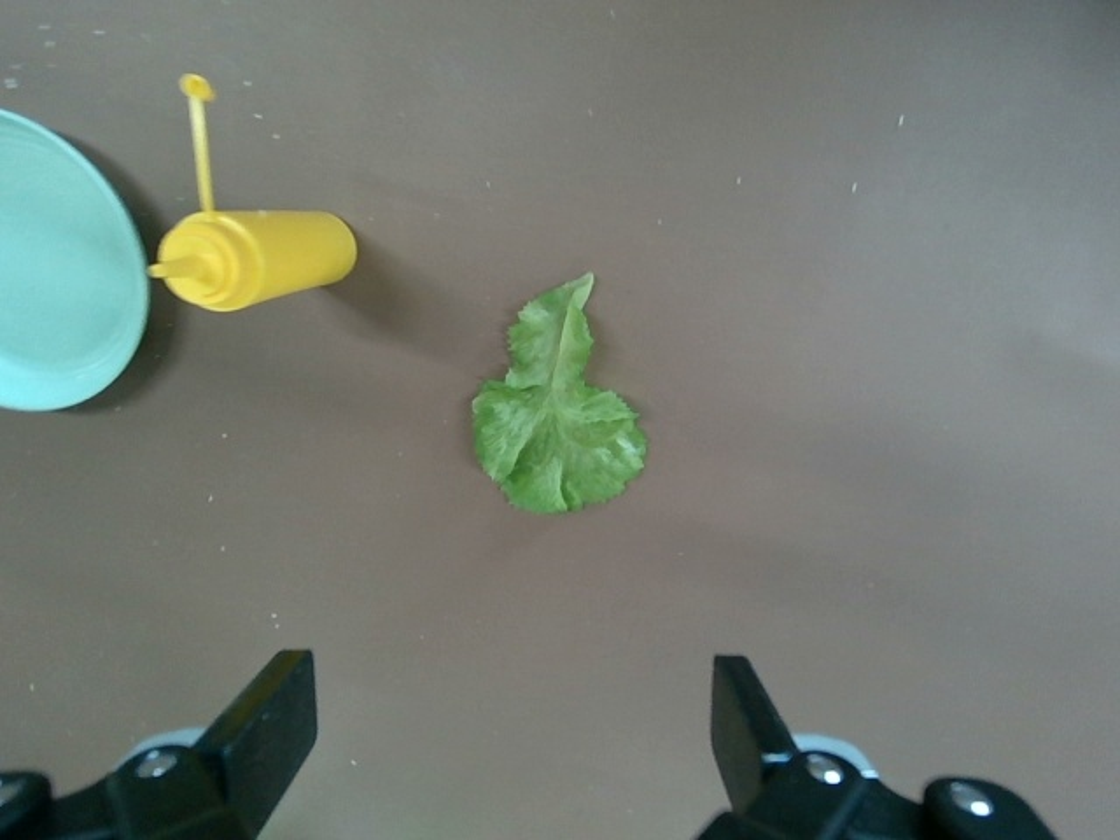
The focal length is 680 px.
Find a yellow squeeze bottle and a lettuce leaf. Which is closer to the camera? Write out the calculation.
Yellow squeeze bottle: at (261, 256), depth ≈ 33.1 cm
Lettuce leaf: at (555, 408), depth ≈ 46.9 cm
Compare the depths: 33.1 < 46.9
Closer: yellow squeeze bottle
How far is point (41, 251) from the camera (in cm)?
46.4
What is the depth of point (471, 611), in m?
0.53
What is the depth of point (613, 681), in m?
0.54
